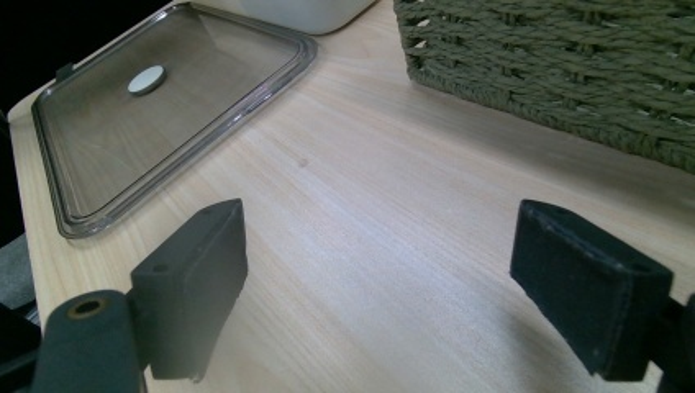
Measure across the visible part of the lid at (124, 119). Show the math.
Real size ≈ 20.4 cm
Endpoints: (49, 178), (253, 21)
Size in the image = √((253 − 49)² + (178 − 21)²) = 257 px
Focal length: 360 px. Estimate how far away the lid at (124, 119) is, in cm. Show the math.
Depth = focal length × real size ÷ size in the image = 360 × 20.4 ÷ 257 = 28.6 cm
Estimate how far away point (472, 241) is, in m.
0.134
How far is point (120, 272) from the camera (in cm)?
18.5
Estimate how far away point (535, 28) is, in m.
0.128
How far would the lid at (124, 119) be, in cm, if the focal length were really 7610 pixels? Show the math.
Depth = focal length × real size ÷ size in the image = 7610 × 20.4 ÷ 257 = 604.1 cm
